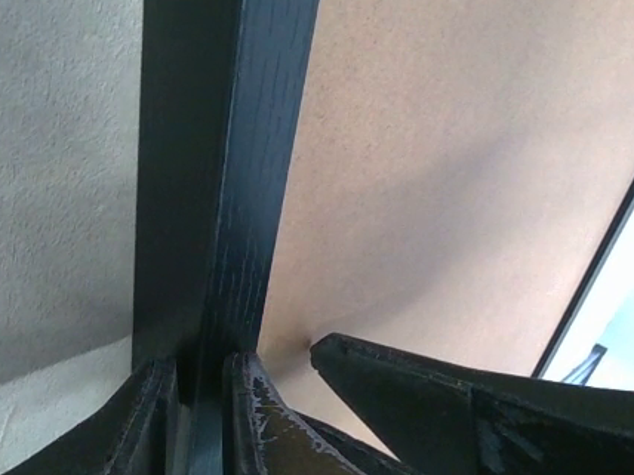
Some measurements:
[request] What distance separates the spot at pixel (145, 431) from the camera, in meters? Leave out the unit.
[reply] 0.093
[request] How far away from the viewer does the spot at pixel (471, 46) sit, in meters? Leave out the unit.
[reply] 0.204
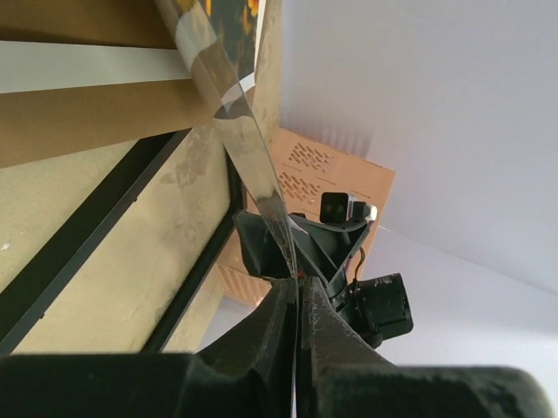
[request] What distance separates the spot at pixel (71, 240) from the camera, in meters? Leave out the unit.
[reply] 0.315
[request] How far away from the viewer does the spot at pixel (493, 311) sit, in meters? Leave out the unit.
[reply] 0.990
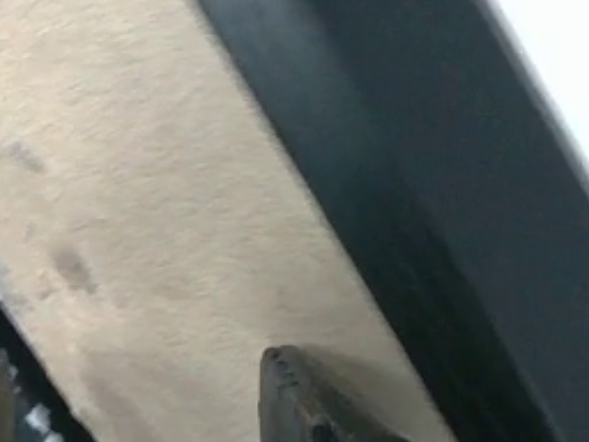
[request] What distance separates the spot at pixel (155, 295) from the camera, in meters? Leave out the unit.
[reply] 0.157
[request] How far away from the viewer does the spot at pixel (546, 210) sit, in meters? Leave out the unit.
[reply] 0.130
